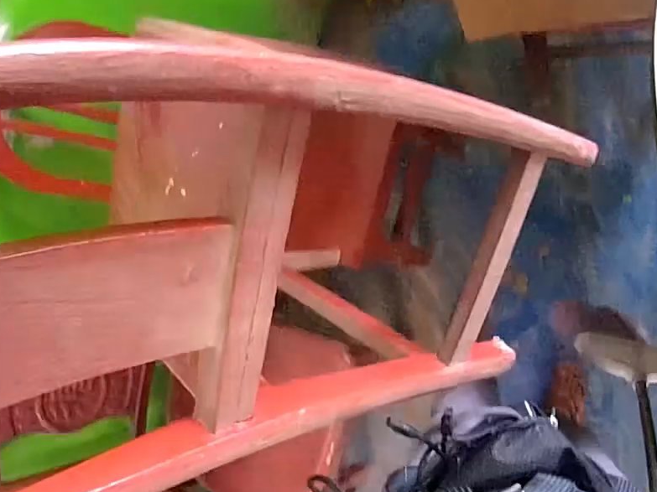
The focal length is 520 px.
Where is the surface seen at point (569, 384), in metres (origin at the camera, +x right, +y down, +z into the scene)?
(0.575, 0.309, 1.100)

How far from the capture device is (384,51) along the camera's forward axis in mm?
1325

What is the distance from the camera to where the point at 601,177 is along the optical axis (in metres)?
1.144

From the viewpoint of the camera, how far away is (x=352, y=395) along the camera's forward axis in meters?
0.474

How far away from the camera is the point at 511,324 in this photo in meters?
1.214

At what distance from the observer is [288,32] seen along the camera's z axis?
1.368 m

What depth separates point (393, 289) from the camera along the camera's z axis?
130.0cm

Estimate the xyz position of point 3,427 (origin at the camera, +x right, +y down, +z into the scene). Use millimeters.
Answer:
(-599, 295, 759)

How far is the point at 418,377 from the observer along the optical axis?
0.528 meters

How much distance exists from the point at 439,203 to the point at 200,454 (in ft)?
3.429

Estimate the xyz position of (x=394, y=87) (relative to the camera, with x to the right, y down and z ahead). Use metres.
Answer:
(0.044, -0.111, 0.344)

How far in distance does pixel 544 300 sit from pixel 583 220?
225 mm

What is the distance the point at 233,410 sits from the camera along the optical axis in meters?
0.396

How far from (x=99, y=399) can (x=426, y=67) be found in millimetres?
1144

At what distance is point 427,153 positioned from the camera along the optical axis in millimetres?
1206
